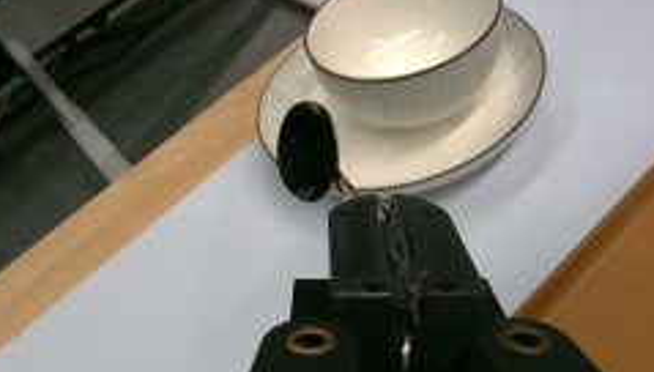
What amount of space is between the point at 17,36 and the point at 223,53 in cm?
53.9

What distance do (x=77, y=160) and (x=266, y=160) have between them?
4.601 feet

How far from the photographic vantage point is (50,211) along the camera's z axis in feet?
5.037

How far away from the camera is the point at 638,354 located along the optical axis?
0.814 feet

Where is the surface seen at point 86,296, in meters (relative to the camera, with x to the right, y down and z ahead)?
(-0.154, 0.071, 0.375)

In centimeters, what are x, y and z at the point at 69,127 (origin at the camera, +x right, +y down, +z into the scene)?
(-72.8, -16.4, 169.2)

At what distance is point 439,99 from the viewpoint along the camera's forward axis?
326 mm

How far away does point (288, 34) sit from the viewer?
1745mm

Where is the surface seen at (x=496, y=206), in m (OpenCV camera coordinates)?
(0.093, 0.012, 0.327)

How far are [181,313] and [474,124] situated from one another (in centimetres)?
20.7

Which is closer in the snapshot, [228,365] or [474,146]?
[228,365]

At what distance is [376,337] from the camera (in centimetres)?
8.2

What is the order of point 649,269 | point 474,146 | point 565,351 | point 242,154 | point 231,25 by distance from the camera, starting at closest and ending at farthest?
point 565,351
point 649,269
point 474,146
point 242,154
point 231,25

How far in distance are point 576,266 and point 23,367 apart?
0.319 meters

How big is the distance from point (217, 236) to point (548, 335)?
31.7 centimetres

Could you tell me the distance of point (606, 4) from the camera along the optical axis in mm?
412

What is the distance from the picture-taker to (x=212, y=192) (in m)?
0.404

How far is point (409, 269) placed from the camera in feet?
0.298

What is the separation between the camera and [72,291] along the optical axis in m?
0.383

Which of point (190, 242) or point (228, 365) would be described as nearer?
point (228, 365)

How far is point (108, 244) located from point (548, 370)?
409mm

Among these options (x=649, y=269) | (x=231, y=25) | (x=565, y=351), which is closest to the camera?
(x=565, y=351)
